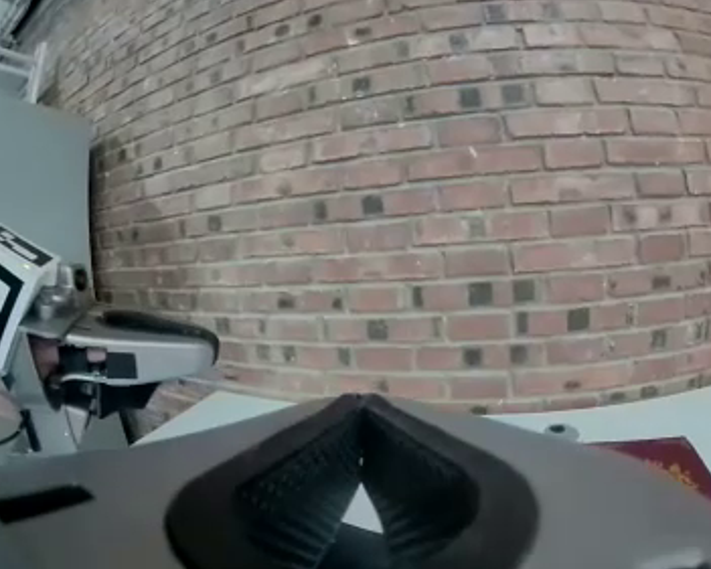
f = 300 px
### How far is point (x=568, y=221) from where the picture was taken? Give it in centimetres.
46.3

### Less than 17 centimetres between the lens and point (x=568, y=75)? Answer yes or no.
No

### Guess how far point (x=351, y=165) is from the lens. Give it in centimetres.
54.8

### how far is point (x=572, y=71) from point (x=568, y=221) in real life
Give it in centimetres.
28.3

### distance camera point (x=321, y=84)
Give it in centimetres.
53.6

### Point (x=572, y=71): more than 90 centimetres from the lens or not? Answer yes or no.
No

